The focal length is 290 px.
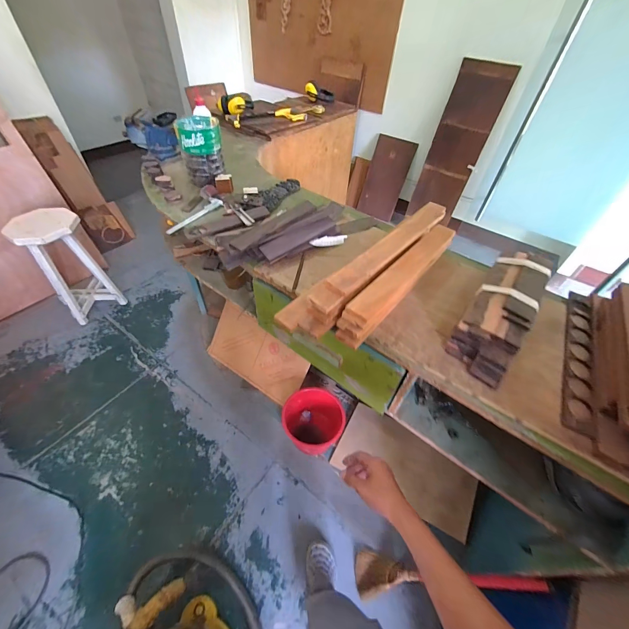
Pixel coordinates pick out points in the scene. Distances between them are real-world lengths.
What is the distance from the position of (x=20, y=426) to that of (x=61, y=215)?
118.0cm

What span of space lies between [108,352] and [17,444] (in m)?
0.576

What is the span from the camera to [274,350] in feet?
5.092

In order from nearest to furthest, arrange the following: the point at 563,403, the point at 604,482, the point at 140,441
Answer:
the point at 604,482 < the point at 563,403 < the point at 140,441

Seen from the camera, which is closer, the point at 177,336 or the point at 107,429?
the point at 107,429

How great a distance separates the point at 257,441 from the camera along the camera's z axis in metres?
1.479

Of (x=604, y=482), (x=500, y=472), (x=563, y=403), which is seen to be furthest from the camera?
(x=500, y=472)

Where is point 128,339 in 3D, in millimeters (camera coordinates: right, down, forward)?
(-1174, 159, 1858)

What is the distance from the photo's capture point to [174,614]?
1.041 m

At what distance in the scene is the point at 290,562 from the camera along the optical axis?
1181mm

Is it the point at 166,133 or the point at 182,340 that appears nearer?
the point at 166,133

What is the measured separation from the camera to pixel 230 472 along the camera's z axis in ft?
4.544

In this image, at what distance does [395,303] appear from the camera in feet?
2.281

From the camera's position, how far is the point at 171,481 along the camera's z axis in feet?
4.454

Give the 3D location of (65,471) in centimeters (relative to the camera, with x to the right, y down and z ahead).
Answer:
(-115.2, 72.8, 136.4)

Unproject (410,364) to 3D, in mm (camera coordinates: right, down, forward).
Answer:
(202, 105, 622)

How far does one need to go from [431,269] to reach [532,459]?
0.503 m

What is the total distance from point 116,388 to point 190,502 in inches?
30.62

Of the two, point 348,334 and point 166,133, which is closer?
point 348,334

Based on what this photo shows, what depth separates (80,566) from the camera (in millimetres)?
1154

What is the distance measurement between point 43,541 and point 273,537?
3.024 ft

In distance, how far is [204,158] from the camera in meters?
1.021

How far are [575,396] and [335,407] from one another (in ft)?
2.873
